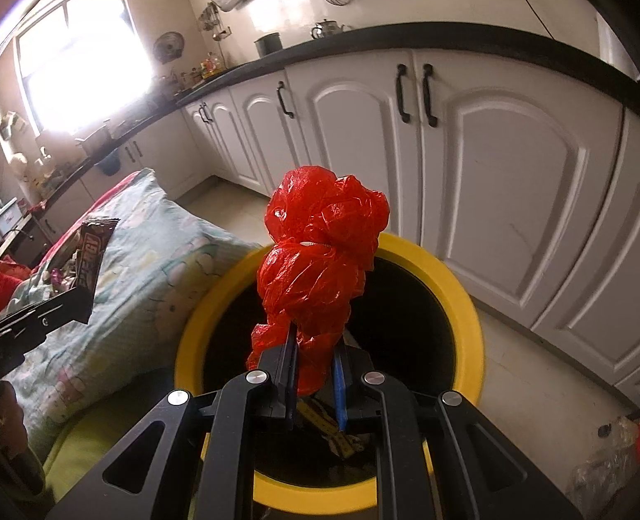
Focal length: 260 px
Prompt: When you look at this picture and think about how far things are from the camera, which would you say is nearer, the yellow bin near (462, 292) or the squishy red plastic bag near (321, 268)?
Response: squishy red plastic bag

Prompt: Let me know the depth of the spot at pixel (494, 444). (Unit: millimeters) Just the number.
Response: 45

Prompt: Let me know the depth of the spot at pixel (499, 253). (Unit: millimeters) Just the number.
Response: 470

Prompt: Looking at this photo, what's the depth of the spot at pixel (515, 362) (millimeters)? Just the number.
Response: 506

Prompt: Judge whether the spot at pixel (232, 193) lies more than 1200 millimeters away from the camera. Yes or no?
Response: yes

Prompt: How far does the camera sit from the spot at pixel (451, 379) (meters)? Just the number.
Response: 0.169

